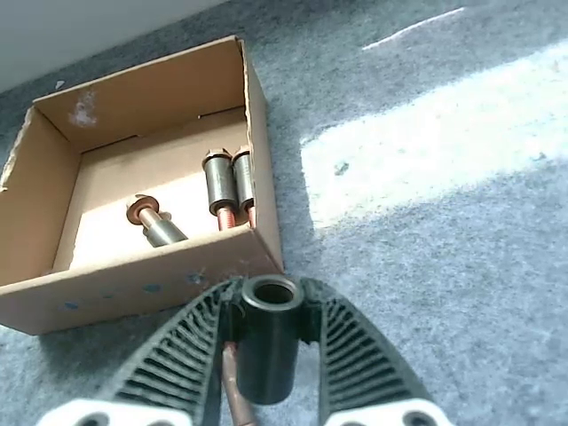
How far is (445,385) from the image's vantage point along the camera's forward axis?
16.5 centimetres

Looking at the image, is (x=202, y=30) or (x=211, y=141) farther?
(x=202, y=30)

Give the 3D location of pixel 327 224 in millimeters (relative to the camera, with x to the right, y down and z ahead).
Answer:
(18, 7, 223)

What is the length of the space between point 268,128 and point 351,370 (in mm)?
217

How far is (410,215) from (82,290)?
0.554 feet

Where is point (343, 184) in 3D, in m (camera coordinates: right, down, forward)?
(0.029, -0.017, 0.236)

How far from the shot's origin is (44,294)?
7.57 inches

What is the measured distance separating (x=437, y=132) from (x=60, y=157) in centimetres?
26.1

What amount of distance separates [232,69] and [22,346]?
0.703 ft

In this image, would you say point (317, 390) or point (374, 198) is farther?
point (374, 198)

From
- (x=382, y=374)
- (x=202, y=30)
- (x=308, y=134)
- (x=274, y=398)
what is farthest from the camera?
(x=202, y=30)

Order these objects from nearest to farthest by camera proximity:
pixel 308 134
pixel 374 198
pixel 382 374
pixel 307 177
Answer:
pixel 382 374, pixel 374 198, pixel 307 177, pixel 308 134

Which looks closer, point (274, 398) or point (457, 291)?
point (274, 398)

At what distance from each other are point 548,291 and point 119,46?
424 mm

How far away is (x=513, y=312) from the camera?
174mm

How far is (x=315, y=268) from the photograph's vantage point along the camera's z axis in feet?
0.690

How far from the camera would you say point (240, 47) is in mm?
259

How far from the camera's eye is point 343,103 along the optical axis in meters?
0.274

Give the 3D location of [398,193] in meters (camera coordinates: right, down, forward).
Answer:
(0.058, -0.011, 0.223)

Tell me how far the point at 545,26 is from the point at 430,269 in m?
0.195

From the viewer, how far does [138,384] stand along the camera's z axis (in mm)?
82

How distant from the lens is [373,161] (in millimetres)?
240

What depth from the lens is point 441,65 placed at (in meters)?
0.270
